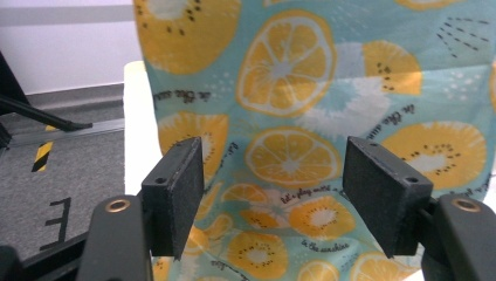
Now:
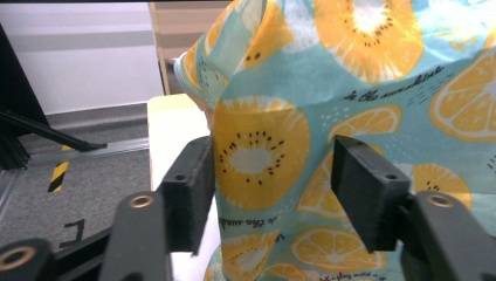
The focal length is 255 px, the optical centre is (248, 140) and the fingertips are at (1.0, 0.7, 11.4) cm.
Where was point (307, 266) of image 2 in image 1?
[266, 184]
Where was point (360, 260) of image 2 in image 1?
[315, 164]
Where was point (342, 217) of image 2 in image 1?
[291, 112]
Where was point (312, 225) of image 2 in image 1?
[264, 127]
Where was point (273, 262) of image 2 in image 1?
[231, 183]
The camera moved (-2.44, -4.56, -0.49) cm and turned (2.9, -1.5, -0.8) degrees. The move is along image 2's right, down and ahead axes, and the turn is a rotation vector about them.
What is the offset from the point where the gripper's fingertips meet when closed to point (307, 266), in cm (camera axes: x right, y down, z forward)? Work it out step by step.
Match in image 1: (266, 184)
Lens distortion: small
Corrected for the turn = (266, 184) rotated by (-2.9, 1.5, 0.8) degrees = (272, 198)
Disparity in y = 198 − 266 = -68 px
Pixels from centre = 198 − 140 = 58 px
Depth = (focal length × move down − pixels from centre × move ahead) / disparity = (255 × (-4.56) − 58 × (-0.49)) / (-68) = (-1162.8 − (-28.42)) / (-68) = -1134.38 / (-68) = 16.7 cm
Right of the camera = (x − centre x) × depth / focal length = (307 − 248) × 16.7 / 255 = 3.9 cm
Down from the camera = (y − centre y) × depth / focal length = (266 − 140) × 16.7 / 255 = 8.3 cm
Offset = (right, down, depth) − fingertips = (3.9, 8.3, 16.7) − (1.0, 0.7, 11.4) = (2.9, 7.6, 5.3) cm
Between the fingers? no
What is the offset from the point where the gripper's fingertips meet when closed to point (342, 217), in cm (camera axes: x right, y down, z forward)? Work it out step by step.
Match in image 1: (291, 112)
Lens distortion: small
Corrected for the turn = (291, 112) rotated by (-2.9, 1.5, 0.8) degrees = (298, 126)
Disparity in y = 126 − 217 = -91 px
Pixels from centre = 126 − 140 = -14 px
Depth = (focal length × move down − pixels from centre × move ahead) / disparity = (255 × (-4.56) − (-14) × (-0.49)) / (-91) = (-1162.8 − 6.86) / (-91) = -1169.66 / (-91) = 12.9 cm
Right of the camera = (x − centre x) × depth / focal length = (342 − 248) × 12.9 / 255 = 4.8 cm
Down from the camera = (y − centre y) × depth / focal length = (217 − 140) × 12.9 / 255 = 3.9 cm
Offset = (right, down, depth) − fingertips = (4.8, 3.9, 12.9) − (1.0, 0.7, 11.4) = (3.8, 3.2, 1.5) cm
Between the fingers? no
